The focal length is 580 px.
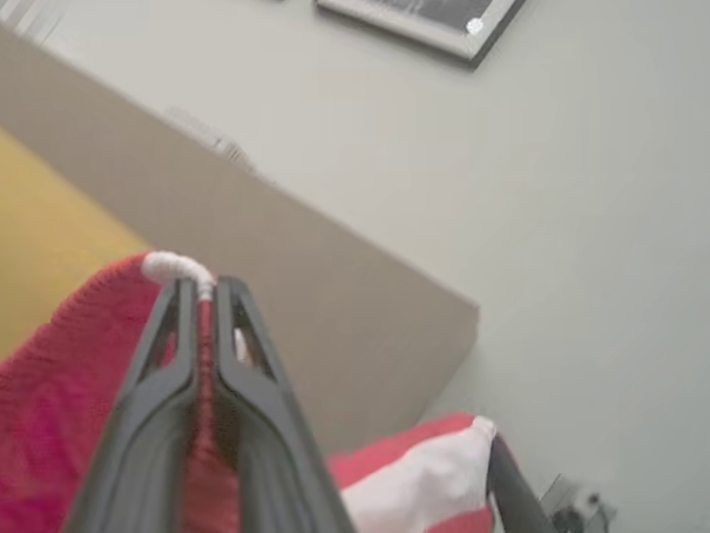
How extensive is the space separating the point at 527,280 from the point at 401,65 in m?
0.525

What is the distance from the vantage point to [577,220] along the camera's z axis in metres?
1.121

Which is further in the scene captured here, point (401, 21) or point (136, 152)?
point (401, 21)

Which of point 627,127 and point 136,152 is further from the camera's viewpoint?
point 627,127

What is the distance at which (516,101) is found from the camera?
1208mm

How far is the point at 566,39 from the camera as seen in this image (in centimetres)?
123.2

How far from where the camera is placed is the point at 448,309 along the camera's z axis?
0.834 meters

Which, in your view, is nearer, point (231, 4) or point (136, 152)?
point (136, 152)

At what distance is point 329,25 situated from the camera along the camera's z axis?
1348 millimetres

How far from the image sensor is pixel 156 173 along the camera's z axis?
0.989 meters

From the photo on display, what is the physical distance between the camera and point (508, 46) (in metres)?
1.250

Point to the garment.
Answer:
(13, 490)

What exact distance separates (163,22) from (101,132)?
56.7cm

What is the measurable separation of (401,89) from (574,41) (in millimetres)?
328

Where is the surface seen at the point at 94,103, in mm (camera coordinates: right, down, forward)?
(-519, -333, 1069)

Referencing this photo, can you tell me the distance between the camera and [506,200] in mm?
1151

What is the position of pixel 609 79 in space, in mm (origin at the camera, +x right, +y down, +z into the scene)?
(460, -350, 1192)

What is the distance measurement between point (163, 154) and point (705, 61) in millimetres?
985

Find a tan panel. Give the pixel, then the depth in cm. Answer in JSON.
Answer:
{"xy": [201, 197], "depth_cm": 95.7}
